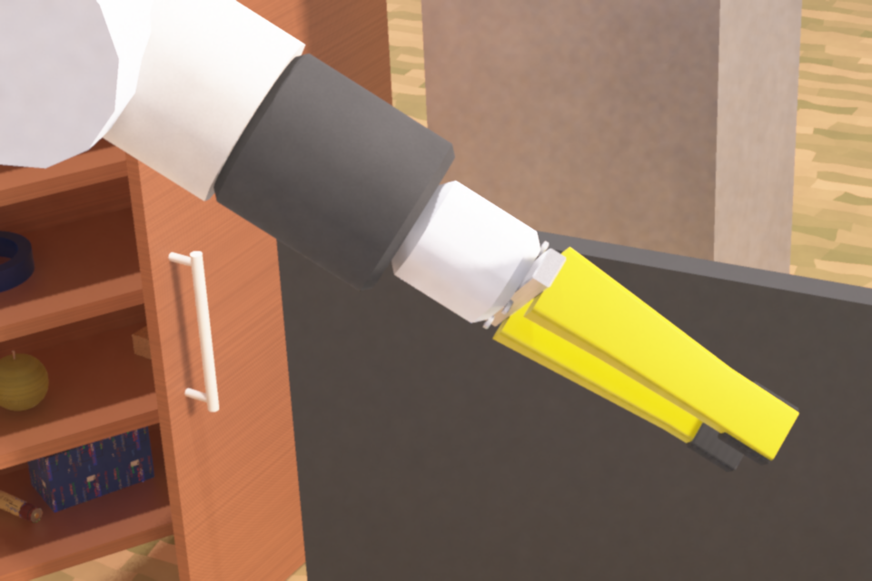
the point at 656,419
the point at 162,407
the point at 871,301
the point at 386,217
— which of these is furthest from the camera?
the point at 162,407

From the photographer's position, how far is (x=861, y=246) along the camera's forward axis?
9.170ft

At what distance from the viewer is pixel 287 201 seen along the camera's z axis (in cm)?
61.2

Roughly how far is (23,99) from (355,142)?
0.326 ft

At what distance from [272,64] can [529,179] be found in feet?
4.19

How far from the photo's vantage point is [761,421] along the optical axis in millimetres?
618

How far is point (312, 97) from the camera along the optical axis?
2.004 feet

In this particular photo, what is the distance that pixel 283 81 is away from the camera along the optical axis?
611 mm

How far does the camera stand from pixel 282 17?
1940mm

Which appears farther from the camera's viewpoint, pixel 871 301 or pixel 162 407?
pixel 162 407

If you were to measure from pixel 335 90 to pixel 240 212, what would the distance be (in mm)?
49

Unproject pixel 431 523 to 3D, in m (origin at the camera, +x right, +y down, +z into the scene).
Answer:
(-0.003, 0.162, 1.408)

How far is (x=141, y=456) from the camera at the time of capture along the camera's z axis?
2.31 meters

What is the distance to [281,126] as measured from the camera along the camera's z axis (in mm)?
606

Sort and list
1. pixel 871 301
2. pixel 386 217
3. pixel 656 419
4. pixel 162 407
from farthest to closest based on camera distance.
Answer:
pixel 162 407, pixel 871 301, pixel 656 419, pixel 386 217

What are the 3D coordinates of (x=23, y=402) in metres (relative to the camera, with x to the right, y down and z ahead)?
(-0.441, 0.120, 2.167)

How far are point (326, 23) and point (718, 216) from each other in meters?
0.45

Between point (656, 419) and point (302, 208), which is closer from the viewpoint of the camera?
point (302, 208)

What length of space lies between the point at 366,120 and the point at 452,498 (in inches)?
31.50

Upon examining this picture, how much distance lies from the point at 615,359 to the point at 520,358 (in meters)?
0.70

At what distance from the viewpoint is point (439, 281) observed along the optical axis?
62.2 centimetres

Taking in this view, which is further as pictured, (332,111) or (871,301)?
(871,301)

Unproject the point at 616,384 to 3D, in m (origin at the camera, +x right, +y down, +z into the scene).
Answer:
(0.058, 0.030, 0.656)
